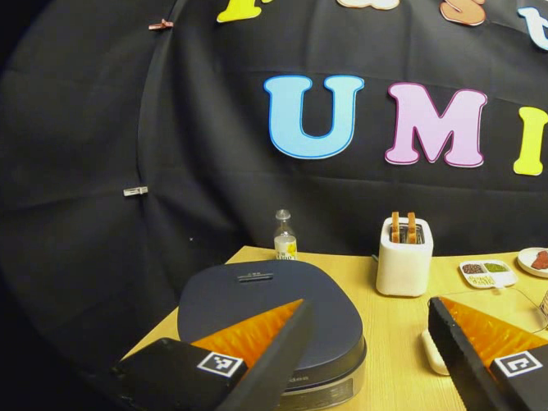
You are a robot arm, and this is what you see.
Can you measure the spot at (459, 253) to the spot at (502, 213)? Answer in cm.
Roughly 22.7cm in a straight line.
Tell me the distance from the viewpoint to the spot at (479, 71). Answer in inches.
It's about 21.6in away.
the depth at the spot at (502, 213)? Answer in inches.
Its depth is about 25.4in.
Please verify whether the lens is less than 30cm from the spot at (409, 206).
no
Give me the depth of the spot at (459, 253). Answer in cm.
Close to 72.8cm.
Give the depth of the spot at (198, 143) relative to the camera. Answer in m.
I'd estimate 0.900m.
